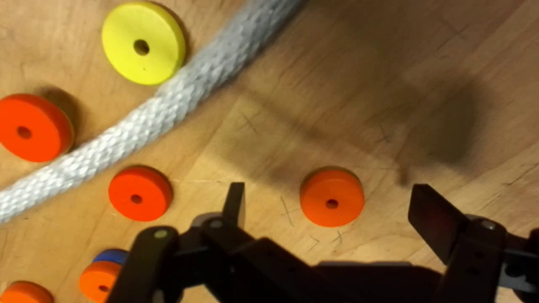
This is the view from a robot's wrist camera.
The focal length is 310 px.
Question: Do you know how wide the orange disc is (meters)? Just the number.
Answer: 0.036

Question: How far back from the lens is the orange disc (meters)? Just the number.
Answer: 0.176

